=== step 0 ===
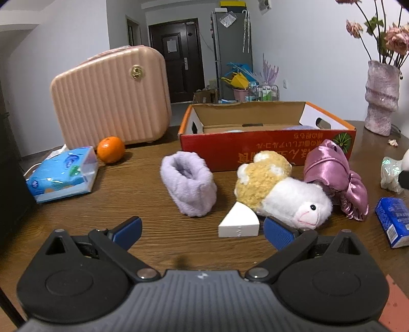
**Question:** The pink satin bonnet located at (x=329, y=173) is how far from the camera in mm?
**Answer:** 179 millimeters

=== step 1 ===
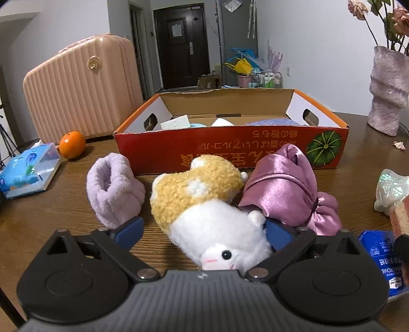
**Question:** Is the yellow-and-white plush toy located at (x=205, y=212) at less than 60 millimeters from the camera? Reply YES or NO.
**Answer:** NO

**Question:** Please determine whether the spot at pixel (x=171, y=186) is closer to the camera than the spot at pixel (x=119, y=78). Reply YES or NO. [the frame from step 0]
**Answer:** YES

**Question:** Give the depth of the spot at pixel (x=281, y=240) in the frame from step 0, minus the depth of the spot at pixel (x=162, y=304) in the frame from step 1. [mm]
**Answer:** 64 millimeters

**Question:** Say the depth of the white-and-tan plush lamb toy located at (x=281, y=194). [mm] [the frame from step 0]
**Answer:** 188 millimeters

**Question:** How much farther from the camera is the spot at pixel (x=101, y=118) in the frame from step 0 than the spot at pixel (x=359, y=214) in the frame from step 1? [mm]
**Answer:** 228 millimeters

